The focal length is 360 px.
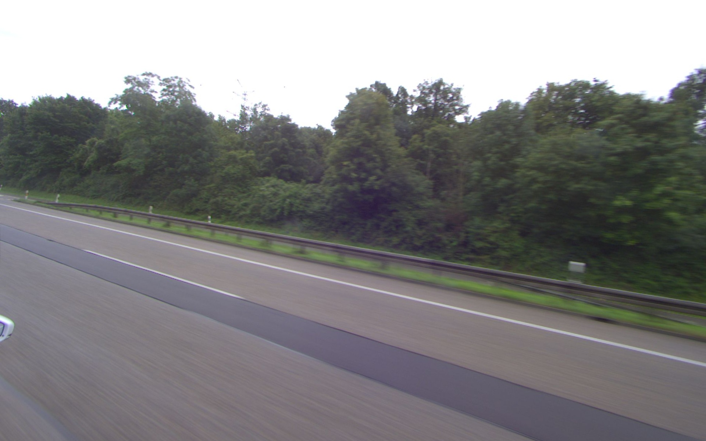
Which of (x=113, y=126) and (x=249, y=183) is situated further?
(x=113, y=126)

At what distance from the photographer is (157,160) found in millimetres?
44128

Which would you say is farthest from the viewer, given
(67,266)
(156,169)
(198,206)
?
(156,169)

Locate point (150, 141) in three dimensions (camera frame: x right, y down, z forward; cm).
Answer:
(-2615, -1093, 4639)

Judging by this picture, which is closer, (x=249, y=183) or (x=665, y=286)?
(x=665, y=286)

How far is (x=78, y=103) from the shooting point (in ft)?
166

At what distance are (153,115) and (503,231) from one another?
44500 millimetres

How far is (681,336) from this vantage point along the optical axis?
863cm

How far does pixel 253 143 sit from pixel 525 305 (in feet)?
159

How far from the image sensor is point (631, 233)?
2427cm

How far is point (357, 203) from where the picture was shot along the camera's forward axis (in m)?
33.9

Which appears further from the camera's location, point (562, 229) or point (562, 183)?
point (562, 229)

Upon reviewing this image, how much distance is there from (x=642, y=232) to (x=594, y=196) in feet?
12.0

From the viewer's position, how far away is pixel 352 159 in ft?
108

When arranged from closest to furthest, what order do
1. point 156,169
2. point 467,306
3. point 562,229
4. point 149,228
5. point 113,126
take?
point 467,306 → point 149,228 → point 562,229 → point 156,169 → point 113,126

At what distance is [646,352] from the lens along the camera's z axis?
6.51 meters

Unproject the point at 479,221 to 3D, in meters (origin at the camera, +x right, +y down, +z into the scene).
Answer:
(9.90, -0.70, 28.70)

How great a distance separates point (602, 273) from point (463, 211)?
10362mm

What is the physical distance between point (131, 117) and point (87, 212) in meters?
22.7

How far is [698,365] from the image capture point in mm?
6150

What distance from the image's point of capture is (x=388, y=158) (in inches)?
1255

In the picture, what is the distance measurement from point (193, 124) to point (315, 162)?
19.7 meters

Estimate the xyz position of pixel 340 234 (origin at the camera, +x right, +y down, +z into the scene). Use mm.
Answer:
(-1289, 376, 33566)
